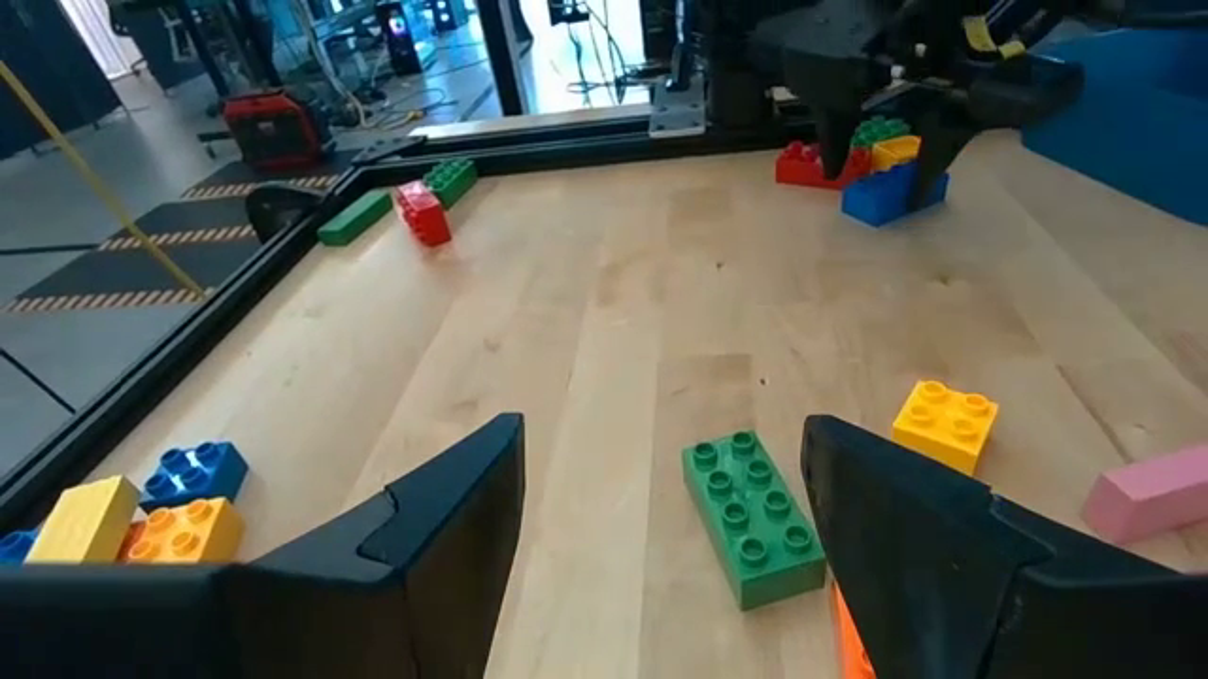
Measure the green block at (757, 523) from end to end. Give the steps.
Real span ≈ 6.4 cm
Edges: (721, 440), (788, 595)
Span in the image = √((788 − 721)² + (595 − 440)²) = 169 px
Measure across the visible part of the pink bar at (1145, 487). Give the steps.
Real span ≈ 2.6 cm
Edges: (1139, 462), (1158, 531)
Span in the image = √((1158 − 1139)² + (531 − 462)²) = 72 px
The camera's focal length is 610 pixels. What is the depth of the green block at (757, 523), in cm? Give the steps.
Depth = focal length × real span ÷ span in the image = 610 × 6.4 ÷ 169 = 23.1 cm
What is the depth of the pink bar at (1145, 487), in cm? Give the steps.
Depth = focal length × real span ÷ span in the image = 610 × 2.6 ÷ 72 = 22.0 cm
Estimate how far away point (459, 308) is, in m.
0.401
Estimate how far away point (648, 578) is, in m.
0.229
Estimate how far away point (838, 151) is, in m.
0.414
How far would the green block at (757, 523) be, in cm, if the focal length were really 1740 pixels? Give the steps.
Depth = focal length × real span ÷ span in the image = 1740 × 6.4 ÷ 169 = 65.9 cm
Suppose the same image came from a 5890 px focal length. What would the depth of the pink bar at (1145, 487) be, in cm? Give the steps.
Depth = focal length × real span ÷ span in the image = 5890 × 2.6 ÷ 72 = 212.7 cm
